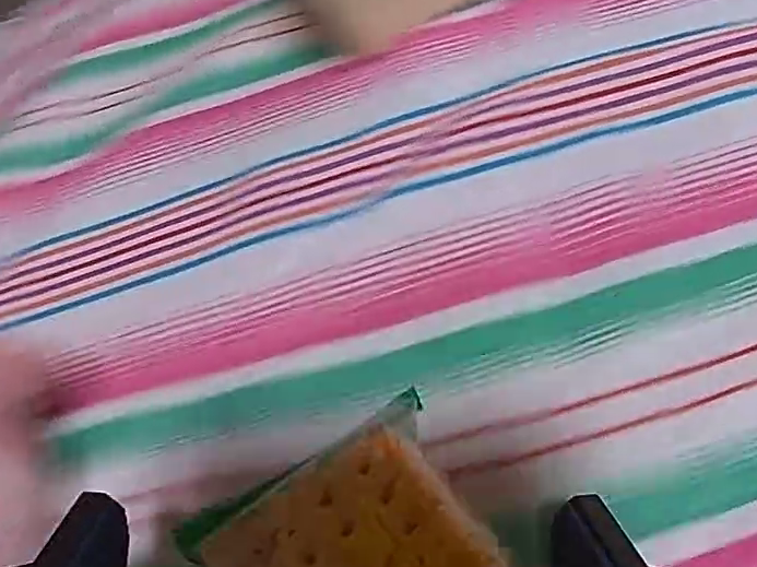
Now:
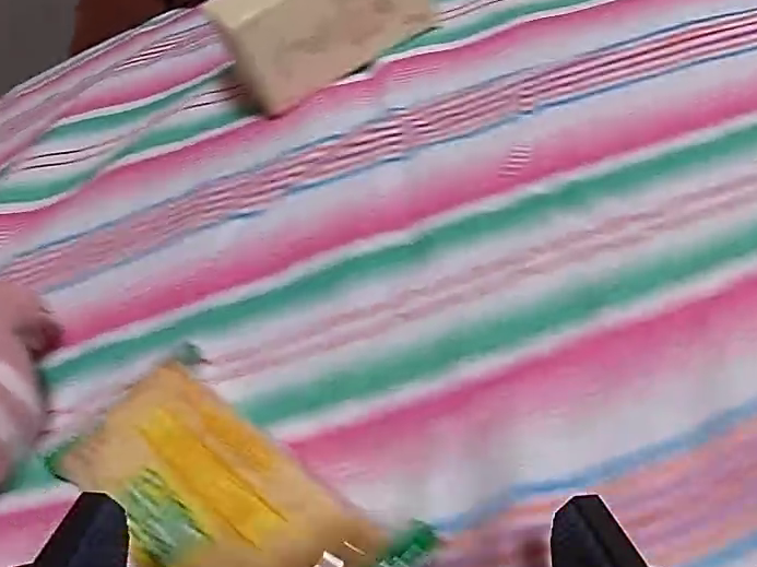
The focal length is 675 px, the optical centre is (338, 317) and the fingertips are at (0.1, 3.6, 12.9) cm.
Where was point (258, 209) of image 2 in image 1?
[341, 214]
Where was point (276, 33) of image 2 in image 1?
out of view
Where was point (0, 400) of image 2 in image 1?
out of view
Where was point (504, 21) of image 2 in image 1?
out of view
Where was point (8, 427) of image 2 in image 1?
out of view
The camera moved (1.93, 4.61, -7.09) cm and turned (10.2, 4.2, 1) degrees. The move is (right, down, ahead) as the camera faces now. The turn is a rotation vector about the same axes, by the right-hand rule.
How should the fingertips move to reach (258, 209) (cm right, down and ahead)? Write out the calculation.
Same point in image 1: (341, 214)
Lens distortion: small
With the camera's turn undone = (341, 214) rotated by (-10.2, -4.2, -1) degrees = (291, 335)
Parallax in y = 335 − 209 = 126 px
Pixels from centre = 335 − 317 = 18 px
Depth = (focal length × move down − pixels from centre × move ahead) / parallax = (675 × 4.61 − 18 × (-7.09)) / 126 = (3111.75 − (-127.62)) / 126 = 3239.37 / 126 = 25.7 cm
Right of the camera = (x − centre x) × depth / focal length = (258 − 338) × 25.7 / 675 = -3.0 cm
Down from the camera = (y − centre y) × depth / focal length = (209 − 317) × 25.7 / 675 = -4.1 cm
Offset = (right, down, depth) − fingertips = (-3.0, -4.1, 25.7) − (0.1, 3.6, 12.9) = (-3.1, -7.7, 12.8) cm
Between the fingers? no
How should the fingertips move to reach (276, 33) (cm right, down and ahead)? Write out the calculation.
Same point in image 1: out of view, so can't triangulate
Depth by eye ≈ 27.2 cm
Right of the camera ≈ -2.6 cm
Down from the camera ≈ -12.3 cm
Offset = (right, down, depth) − fingertips = (-2.6, -12.3, 27.2) − (0.1, 3.6, 12.9) = (-2.7, -15.9, 14.3) cm
Between the fingers? no
